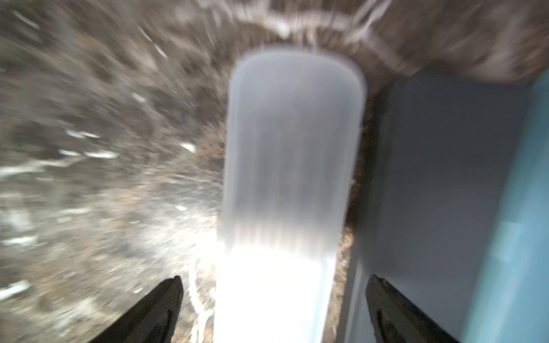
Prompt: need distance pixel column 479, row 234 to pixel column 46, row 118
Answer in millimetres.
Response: Approximately 275 mm

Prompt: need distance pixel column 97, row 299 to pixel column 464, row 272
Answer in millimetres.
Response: Approximately 256 mm

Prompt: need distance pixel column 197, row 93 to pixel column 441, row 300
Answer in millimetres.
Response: Approximately 192 mm

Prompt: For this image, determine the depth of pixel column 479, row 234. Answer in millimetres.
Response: Approximately 110 mm

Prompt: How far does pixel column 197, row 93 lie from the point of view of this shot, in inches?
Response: Approximately 4.8 in

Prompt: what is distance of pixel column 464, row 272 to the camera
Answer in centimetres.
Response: Approximately 11.4 cm

